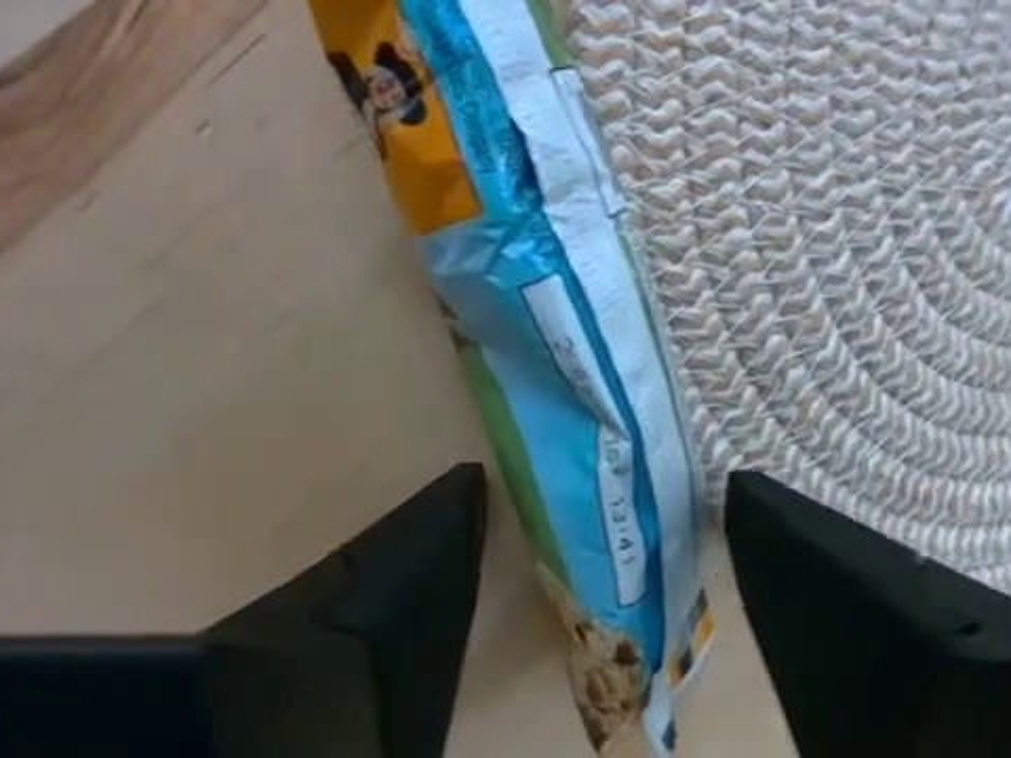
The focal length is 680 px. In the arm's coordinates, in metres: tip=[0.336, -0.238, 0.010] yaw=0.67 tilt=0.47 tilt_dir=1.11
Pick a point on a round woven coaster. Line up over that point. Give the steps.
Round woven coaster: pixel (932, 274)
Where the gripper would land: (618, 505)
Error right in the image: about 0.066 m
Error up in the image: about 0.036 m
Image right, in the arm's axes = (cos(yaw), sin(yaw)) = (cos(0.67), sin(0.67)) = (0.784, 0.621)
Image up, in the arm's axes = (-sin(yaw), cos(yaw)) = (-0.621, 0.784)
Move = error right * image right + error up * image up = 0.066 * (0.784, 0.621) + 0.036 * (-0.621, 0.784) = (0.029, 0.069) m
Goal = tip + move = (0.336, -0.238) + (0.029, 0.069) = (0.365, -0.169) m
Distance to move = sqrt(0.029^2 + 0.069^2) = 0.075 m
Lined up before moving (within 0.02 m)? 0.075 >= 0.02, so no
